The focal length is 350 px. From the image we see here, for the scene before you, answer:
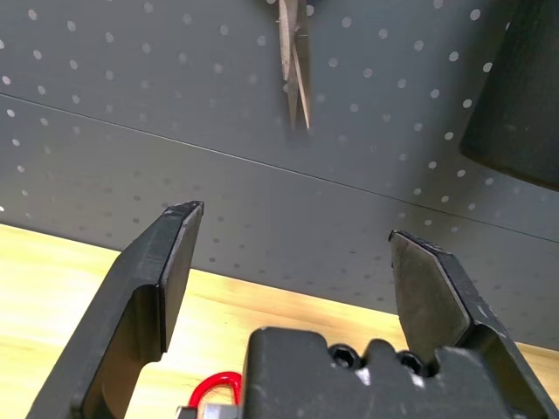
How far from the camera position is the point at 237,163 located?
0.862ft

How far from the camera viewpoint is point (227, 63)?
22.3 cm

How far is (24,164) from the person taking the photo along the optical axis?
0.889ft

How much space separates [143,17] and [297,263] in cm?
22.1

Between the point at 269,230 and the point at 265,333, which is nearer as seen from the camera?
the point at 265,333

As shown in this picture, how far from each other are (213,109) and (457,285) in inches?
7.85

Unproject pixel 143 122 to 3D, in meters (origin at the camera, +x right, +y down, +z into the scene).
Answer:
(-0.096, -0.064, 0.248)

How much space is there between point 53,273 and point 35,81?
0.520ft

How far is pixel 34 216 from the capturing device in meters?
0.300

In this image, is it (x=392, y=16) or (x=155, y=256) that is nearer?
(x=155, y=256)

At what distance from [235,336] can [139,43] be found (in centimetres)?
21.9

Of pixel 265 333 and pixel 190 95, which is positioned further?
pixel 190 95

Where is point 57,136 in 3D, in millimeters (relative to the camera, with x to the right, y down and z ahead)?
(-165, -56, 257)

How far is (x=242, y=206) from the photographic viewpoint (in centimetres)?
28.4

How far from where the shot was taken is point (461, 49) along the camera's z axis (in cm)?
21.3

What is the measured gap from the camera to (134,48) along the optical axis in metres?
0.220

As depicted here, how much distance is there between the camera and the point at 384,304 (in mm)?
342
